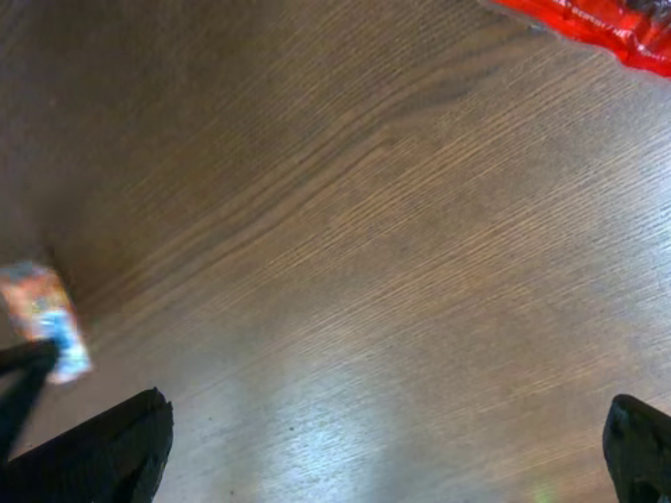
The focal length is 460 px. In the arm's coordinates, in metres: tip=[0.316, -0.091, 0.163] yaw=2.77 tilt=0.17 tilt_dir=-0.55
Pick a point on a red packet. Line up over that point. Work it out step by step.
Red packet: at (670, 34)
Spot straight below the gripper: (440, 195)
Offset right in the picture ≈ 0.075 m
Offset up in the picture ≈ 0.078 m
Picture right, in the arm's axes = (cos(yaw), sin(yaw)) = (cos(2.77), sin(2.77)) = (-0.932, 0.363)
Picture up, in the arm's axes = (-sin(yaw), cos(yaw)) = (-0.363, -0.932)
Move = offset right * picture right + offset up * picture up = 0.075 * (-0.932, 0.363) + 0.078 * (-0.363, -0.932) = (-0.098, -0.045) m
Goal = tip + move = (0.316, -0.091) + (-0.098, -0.045) = (0.218, -0.136) m
Distance to move = sqrt((-0.098)^2 + (-0.045)^2) = 0.108 m
Lined up already (within 0.02 m)? 0.108 >= 0.02, so no
